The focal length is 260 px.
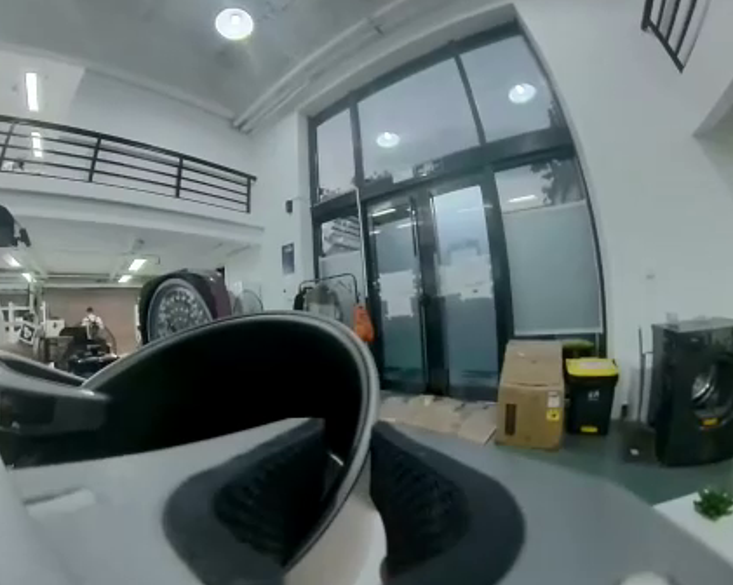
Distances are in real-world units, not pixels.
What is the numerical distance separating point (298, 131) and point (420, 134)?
204.9cm

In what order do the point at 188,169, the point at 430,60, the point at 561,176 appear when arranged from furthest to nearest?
the point at 188,169 > the point at 430,60 > the point at 561,176

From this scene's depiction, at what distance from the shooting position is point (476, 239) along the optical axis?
2682mm

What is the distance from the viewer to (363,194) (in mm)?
3395

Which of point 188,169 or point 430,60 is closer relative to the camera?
point 430,60

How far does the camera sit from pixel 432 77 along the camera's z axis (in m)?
2.853

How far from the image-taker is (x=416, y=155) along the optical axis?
3.023m

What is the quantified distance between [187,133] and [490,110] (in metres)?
4.392

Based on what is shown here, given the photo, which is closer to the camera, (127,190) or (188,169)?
(127,190)

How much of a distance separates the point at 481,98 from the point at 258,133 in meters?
3.898

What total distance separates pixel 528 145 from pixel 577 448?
108.07 inches

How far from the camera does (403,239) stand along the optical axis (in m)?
3.164

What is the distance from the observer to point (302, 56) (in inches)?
122.18

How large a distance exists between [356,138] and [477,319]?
2965mm

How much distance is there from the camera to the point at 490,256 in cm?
260.6

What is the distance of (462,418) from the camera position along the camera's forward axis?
223.0 centimetres

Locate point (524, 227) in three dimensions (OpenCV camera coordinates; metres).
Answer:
(1.601, -0.656, 2.419)

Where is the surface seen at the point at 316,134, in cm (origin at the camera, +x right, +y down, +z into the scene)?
(-81.9, -264.8, 397.4)

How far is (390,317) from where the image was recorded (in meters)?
3.264

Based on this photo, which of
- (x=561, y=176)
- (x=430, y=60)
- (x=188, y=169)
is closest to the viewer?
(x=561, y=176)

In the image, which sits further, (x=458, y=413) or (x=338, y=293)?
(x=338, y=293)

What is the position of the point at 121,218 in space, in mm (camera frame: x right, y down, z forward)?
(-2966, -916, 2387)

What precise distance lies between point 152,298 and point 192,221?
362.6 centimetres
